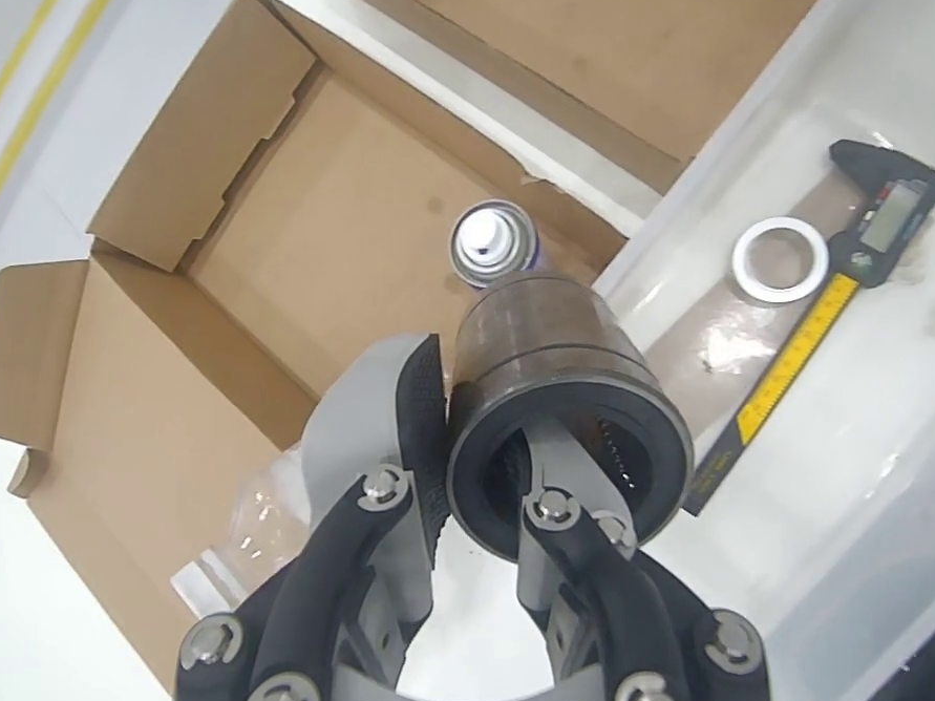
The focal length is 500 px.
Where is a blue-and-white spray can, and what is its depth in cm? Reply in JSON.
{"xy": [491, 235], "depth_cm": 22.4}
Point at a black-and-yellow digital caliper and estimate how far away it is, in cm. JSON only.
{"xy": [813, 335], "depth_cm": 27.7}
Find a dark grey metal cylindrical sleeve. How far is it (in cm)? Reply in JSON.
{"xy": [557, 390], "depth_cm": 11.0}
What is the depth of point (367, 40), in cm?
37.4
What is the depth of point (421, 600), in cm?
10.0
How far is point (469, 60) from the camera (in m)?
0.33
